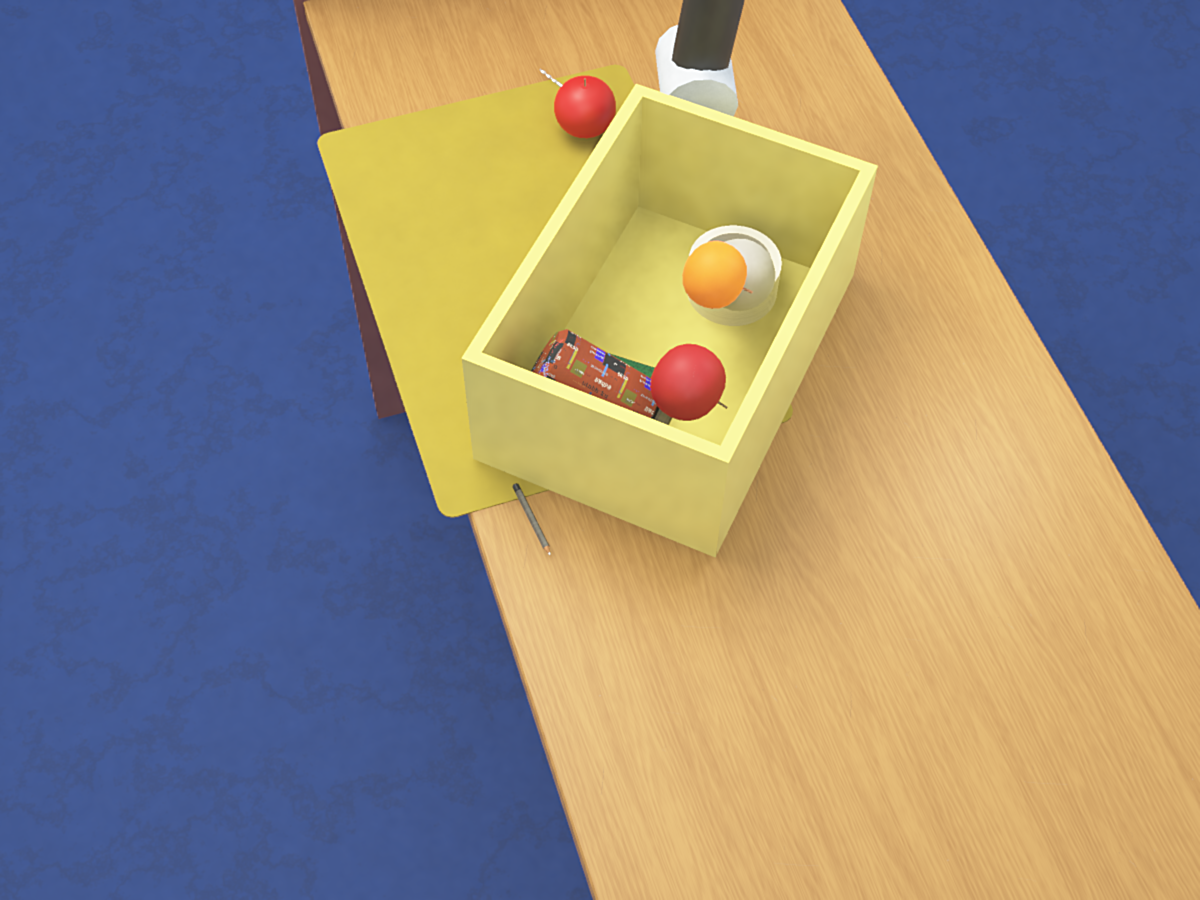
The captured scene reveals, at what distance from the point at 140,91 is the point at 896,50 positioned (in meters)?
1.494

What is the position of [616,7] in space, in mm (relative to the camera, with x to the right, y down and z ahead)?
(20, -536, 1922)

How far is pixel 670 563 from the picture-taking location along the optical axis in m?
1.511

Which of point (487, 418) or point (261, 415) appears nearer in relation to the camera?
point (487, 418)

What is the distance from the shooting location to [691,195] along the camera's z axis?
1.691m

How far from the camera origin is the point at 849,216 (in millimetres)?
1520

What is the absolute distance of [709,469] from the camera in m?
1.392

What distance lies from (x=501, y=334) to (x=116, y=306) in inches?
61.30

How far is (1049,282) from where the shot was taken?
285.5cm

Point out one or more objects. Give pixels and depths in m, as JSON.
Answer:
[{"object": "pencil", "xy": [531, 517], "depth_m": 1.528}]

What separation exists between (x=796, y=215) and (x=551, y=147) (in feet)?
1.036

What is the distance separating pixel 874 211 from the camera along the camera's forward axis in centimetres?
175.0

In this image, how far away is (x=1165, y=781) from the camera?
1.397 meters

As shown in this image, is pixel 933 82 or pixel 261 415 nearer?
pixel 261 415

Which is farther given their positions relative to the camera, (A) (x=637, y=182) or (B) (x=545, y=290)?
(A) (x=637, y=182)

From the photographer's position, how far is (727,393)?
1611 mm

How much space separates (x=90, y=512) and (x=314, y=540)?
0.373 m

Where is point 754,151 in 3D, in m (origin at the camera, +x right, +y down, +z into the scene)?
(0.155, -0.300, 1.596)
